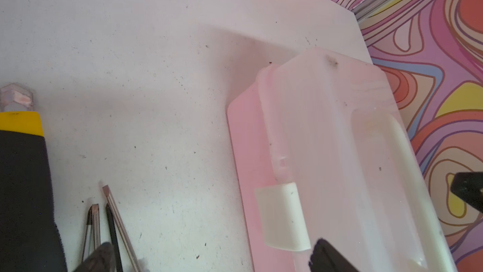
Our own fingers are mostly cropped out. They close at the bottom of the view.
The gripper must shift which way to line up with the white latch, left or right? Right.
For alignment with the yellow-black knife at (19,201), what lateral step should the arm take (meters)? 0.123 m left.
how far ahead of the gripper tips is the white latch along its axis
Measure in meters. About 0.071 m.
